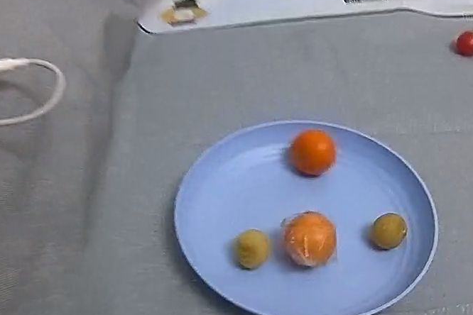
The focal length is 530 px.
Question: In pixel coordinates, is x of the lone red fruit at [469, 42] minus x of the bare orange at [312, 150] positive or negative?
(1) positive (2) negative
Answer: 1

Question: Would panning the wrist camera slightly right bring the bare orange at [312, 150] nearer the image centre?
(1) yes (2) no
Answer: 1

